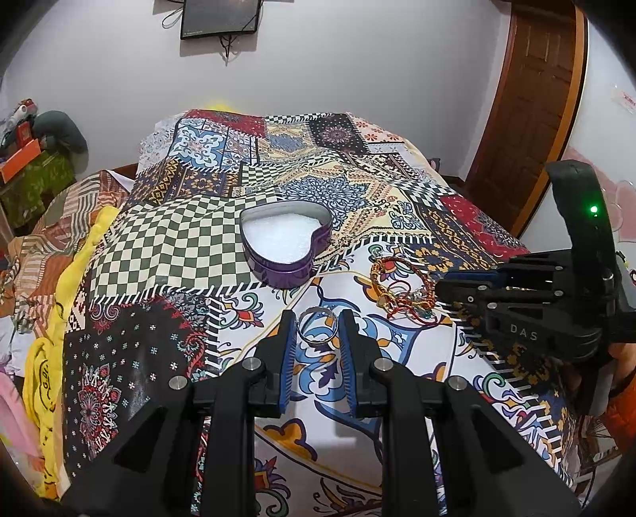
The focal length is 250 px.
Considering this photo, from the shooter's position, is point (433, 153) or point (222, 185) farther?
point (433, 153)

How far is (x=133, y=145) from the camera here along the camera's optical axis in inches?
40.40

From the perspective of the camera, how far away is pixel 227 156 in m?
0.474

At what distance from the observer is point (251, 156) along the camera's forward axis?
0.512m

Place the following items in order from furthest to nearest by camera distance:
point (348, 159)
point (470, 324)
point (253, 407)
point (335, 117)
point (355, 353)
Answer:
point (335, 117), point (348, 159), point (470, 324), point (355, 353), point (253, 407)

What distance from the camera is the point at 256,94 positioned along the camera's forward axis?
1111 mm

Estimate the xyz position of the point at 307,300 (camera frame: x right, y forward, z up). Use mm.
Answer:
(-10, 215, -40)

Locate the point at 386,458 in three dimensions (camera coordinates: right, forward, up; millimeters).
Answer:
(17, 44, -51)

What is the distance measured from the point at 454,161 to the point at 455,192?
187.7 cm

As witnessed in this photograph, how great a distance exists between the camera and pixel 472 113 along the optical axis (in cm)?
150.6

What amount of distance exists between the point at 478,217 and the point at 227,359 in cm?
40.9

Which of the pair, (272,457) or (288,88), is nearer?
(272,457)

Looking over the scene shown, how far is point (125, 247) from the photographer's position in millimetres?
226

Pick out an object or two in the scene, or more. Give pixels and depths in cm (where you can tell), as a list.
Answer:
- bedspread (167, 245): 24.0 cm
- silver ring (316, 341)
- purple heart-shaped tin (278, 275): 21.8 cm

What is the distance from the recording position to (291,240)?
24.5 cm

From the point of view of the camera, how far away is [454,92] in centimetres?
134.9

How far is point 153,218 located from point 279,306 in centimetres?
21.2

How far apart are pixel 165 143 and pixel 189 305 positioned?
17.31 inches
